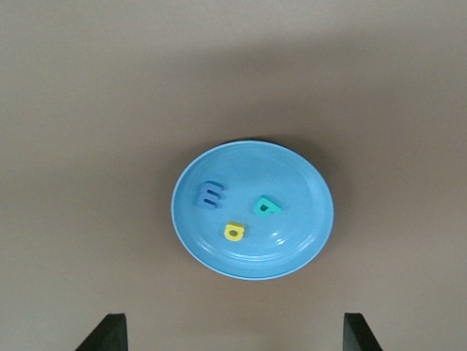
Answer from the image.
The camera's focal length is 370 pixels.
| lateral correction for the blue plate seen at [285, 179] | right |
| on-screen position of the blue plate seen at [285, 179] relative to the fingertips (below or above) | above |
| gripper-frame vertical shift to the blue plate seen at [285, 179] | up 0.040 meters |
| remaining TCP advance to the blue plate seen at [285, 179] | 0.288 meters |
